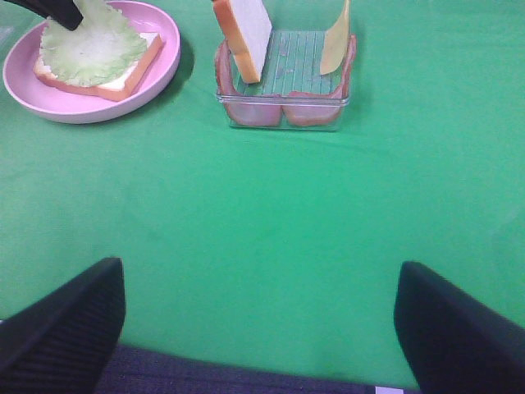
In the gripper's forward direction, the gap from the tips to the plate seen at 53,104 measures 37.9 centimeters.
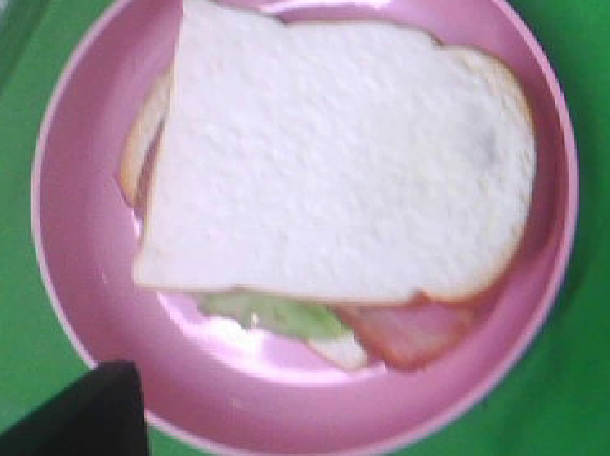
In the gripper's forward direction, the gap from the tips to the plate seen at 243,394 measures 17.2 centimeters.
